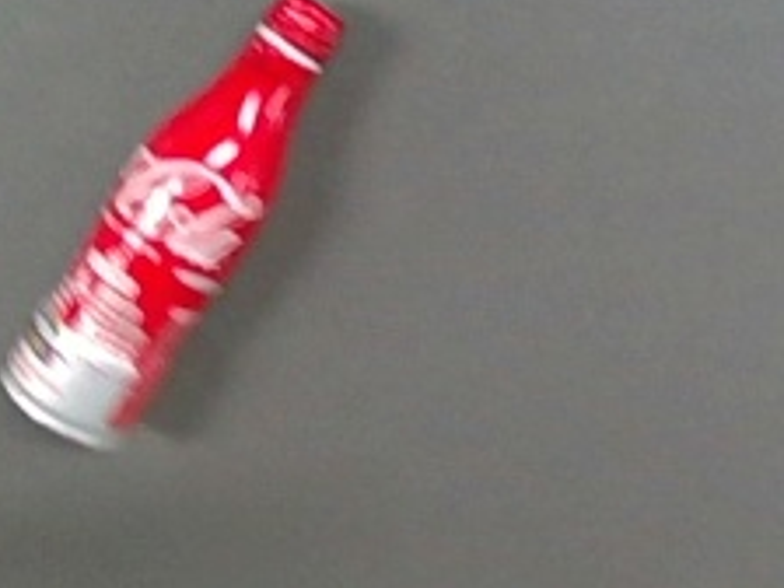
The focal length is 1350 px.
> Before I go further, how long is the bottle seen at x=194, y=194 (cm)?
18.5 cm
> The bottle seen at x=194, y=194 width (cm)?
5.3 cm
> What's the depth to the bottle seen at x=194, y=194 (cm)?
49.0 cm
